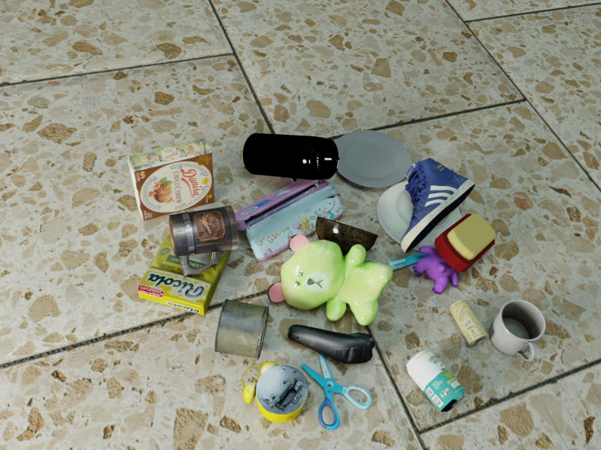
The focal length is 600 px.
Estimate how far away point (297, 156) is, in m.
1.151
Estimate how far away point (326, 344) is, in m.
1.015
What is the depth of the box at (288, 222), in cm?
119.1
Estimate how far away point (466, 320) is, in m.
1.083
